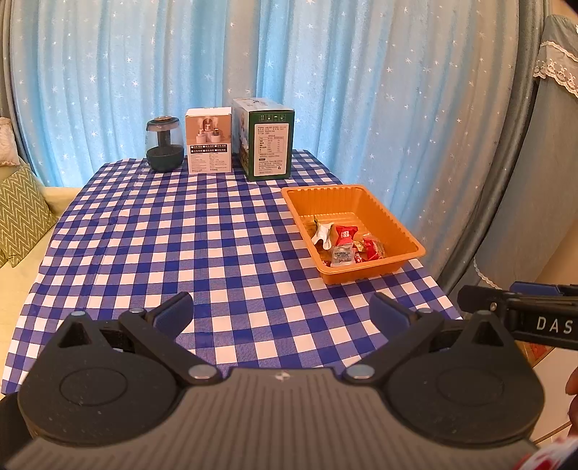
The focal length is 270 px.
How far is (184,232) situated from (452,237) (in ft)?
4.183

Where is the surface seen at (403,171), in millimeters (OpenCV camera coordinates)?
(535, -254, 1084)

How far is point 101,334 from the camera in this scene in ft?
0.221

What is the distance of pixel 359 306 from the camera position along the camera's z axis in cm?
41.9

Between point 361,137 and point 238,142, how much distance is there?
1.677 feet

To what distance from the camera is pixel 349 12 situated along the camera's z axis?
2.432 ft

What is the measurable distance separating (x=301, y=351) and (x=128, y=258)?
0.365m

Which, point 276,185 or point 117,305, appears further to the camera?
point 276,185

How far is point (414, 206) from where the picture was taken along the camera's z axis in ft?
4.080

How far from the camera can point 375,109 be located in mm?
935

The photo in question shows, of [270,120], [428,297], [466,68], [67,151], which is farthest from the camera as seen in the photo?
[67,151]

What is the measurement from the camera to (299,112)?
93.6 centimetres

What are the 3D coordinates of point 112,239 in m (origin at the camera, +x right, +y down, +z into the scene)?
(-0.365, 0.022, 0.503)

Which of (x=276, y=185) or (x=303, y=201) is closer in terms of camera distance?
(x=303, y=201)

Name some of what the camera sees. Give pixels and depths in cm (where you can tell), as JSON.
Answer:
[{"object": "white box", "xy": [208, 141], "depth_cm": 73.4}, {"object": "taller green box", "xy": [267, 139], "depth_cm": 69.4}, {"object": "dark glass jar", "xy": [163, 144]}, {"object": "orange plastic tray", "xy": [405, 231], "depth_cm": 49.1}]

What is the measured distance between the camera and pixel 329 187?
0.617 meters

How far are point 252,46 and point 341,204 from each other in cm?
62.0

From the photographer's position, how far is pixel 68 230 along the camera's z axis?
504mm
